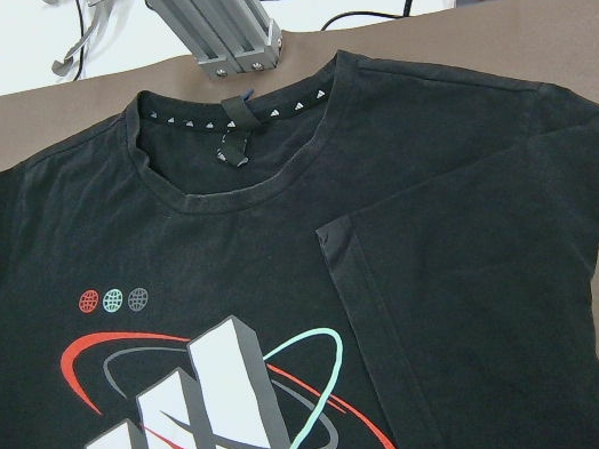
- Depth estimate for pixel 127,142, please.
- around 44.7 centimetres
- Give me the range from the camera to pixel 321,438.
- around 31.7 centimetres
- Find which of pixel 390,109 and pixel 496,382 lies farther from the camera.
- pixel 390,109
